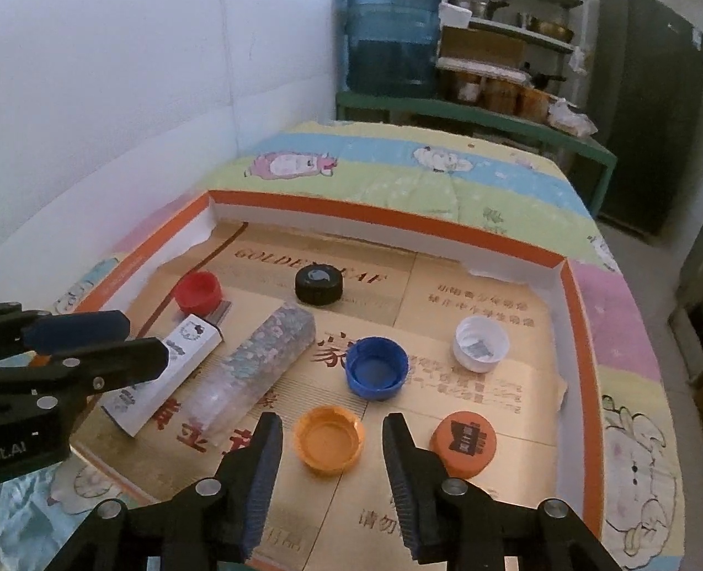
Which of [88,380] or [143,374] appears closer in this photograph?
[88,380]

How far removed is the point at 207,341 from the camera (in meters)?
0.170

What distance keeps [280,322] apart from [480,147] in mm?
510

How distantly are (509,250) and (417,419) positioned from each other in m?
0.144

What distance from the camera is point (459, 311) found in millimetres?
206

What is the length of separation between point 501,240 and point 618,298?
0.447 ft

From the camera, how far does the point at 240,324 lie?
0.625ft

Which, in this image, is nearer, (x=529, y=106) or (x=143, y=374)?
(x=143, y=374)

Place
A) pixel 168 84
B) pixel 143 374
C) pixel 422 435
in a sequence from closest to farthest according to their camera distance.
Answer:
pixel 143 374 → pixel 422 435 → pixel 168 84

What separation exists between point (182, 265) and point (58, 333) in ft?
0.423

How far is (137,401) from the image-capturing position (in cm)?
13.9

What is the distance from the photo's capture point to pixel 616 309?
0.731 feet

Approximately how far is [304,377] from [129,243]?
24.7cm

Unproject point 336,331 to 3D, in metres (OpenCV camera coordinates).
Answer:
(-0.008, 0.025, 0.188)

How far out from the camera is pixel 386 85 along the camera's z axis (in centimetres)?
83.0

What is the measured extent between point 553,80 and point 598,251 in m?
1.830

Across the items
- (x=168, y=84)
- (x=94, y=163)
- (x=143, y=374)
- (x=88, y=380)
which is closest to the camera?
(x=88, y=380)

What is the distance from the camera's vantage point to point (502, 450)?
137mm

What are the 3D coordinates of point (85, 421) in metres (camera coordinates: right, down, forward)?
(-0.151, 0.071, 0.137)

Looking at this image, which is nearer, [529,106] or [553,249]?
[553,249]

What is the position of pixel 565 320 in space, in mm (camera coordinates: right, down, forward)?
(139, 18, 189)

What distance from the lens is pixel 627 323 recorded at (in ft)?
0.693

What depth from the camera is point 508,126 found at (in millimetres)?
770
